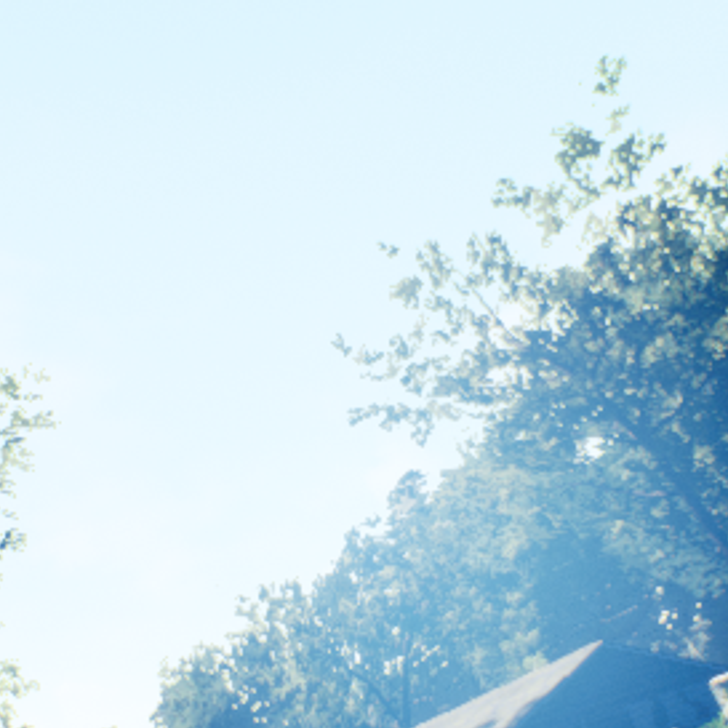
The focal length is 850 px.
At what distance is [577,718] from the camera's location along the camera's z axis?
1043 inches

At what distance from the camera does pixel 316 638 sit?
56201mm

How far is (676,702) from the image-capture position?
29.0 metres

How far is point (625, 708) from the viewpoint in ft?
91.0

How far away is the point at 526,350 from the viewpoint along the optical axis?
3581 centimetres

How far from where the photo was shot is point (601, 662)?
28.4 meters
